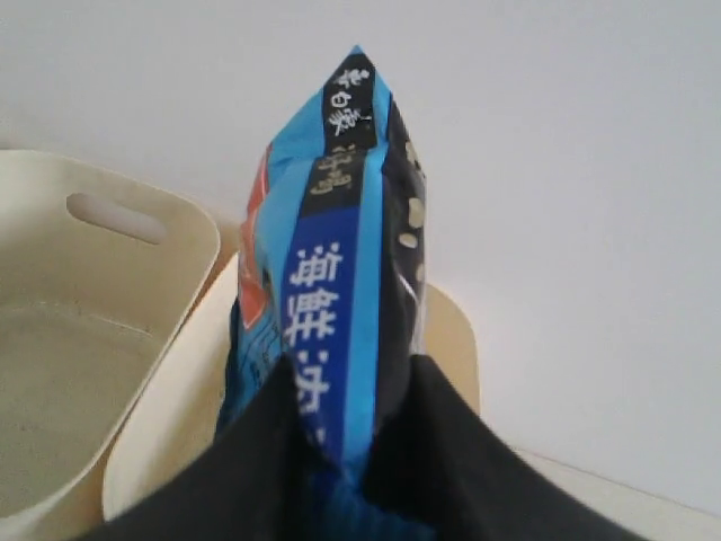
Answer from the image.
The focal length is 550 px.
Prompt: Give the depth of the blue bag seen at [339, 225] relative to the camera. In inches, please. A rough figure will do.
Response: 4 in from the camera.

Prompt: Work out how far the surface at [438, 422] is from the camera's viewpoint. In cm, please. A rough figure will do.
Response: Depth: 9 cm.

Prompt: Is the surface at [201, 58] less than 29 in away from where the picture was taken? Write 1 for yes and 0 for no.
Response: 1

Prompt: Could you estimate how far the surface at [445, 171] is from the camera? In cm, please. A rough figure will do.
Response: 36 cm.

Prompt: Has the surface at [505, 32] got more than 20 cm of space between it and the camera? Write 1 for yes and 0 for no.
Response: 1

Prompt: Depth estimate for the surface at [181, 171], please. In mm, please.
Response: Depth: 405 mm.

